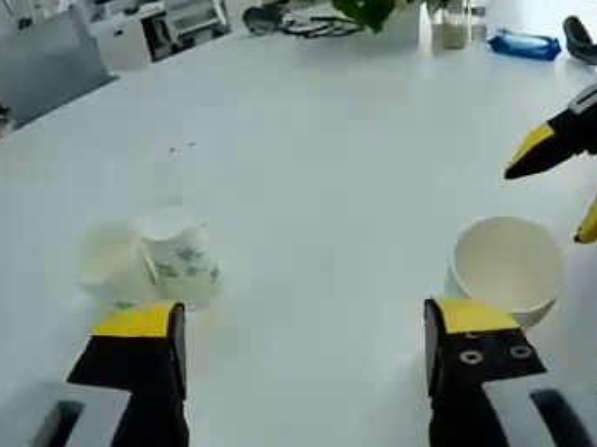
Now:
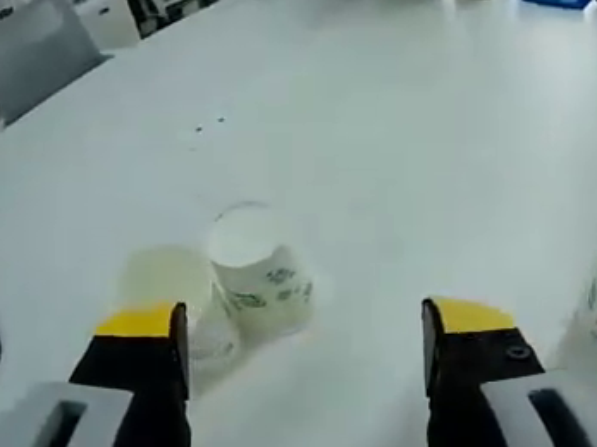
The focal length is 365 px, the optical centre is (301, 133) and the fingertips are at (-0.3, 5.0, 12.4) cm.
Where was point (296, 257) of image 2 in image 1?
[204, 243]
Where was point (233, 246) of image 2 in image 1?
[158, 229]
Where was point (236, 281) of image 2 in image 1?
[157, 253]
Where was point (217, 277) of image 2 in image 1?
[146, 250]
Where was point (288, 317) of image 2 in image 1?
[196, 291]
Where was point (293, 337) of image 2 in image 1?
[202, 310]
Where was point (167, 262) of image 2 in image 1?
[115, 236]
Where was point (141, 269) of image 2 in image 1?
[97, 239]
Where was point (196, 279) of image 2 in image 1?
[130, 248]
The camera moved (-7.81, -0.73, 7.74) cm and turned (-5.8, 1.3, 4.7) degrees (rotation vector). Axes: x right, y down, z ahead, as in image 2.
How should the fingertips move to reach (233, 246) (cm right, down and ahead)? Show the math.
In image 1: (158, 229)
Lens distortion: too large to triangulate
Depth ≈ 20.6 cm
Right of the camera ≈ -4.0 cm
Down from the camera ≈ 6.7 cm
Offset = (right, down, depth) - fingertips = (-4.0, 6.7, 20.6) - (-0.3, 5.0, 12.4) = (-3.7, 1.7, 8.2) cm
Between the fingers? no
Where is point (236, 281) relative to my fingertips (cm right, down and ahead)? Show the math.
In image 1: (157, 253)
Lens distortion: too large to triangulate
Depth ≈ 19.8 cm
Right of the camera ≈ -3.8 cm
Down from the camera ≈ 8.6 cm
Offset = (right, down, depth) - fingertips = (-3.8, 8.6, 19.8) - (-0.3, 5.0, 12.4) = (-3.5, 3.6, 7.4) cm
Between the fingers? no
